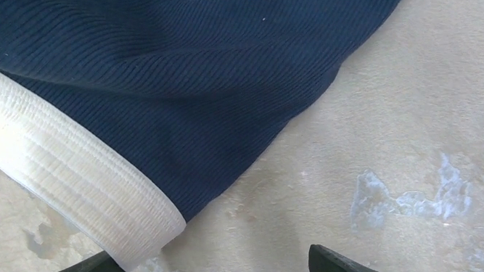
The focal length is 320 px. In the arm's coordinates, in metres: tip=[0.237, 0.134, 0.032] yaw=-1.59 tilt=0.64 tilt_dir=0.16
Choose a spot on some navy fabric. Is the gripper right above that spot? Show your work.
Navy fabric: at (185, 74)
Going straight down, the gripper lands at: (223, 233)
Gap right in the picture ≈ -0.010 m
Gap up in the picture ≈ 0.077 m
Picture right, in the arm's axes = (cos(yaw), sin(yaw)) = (cos(-1.59), sin(-1.59)) = (-0.019, -1.000)
Picture up, in the arm's axes = (-sin(yaw), cos(yaw)) = (1.000, -0.019)
Move = gap right × picture right + gap up × picture up = -0.010 × (-0.019, -1.000) + 0.077 × (1.000, -0.019) = (0.077, 0.009) m
Target = tip + move = (0.237, 0.134) + (0.077, 0.009) = (0.314, 0.143) m
Length of the move = √(0.077² + 0.009²) = 0.078 m
Lined up (within 0.02 m)? 0.078 ≥ 0.02, so no
